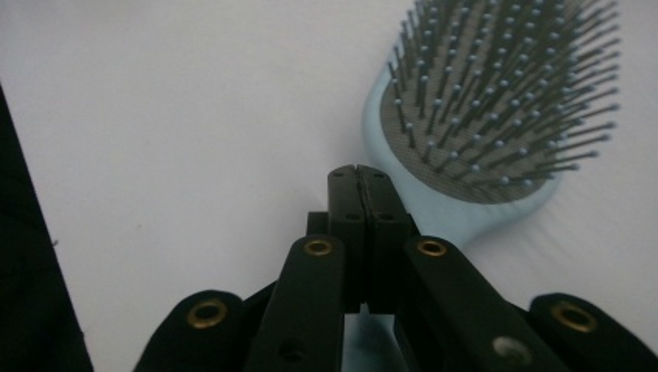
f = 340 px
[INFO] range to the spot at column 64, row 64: 7 in
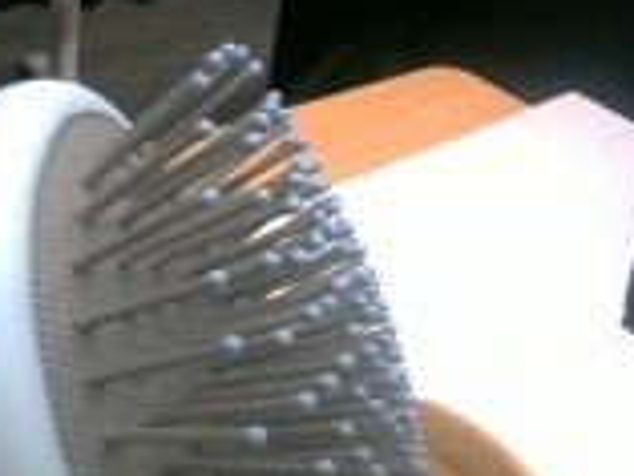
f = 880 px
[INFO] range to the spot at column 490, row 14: 59 in
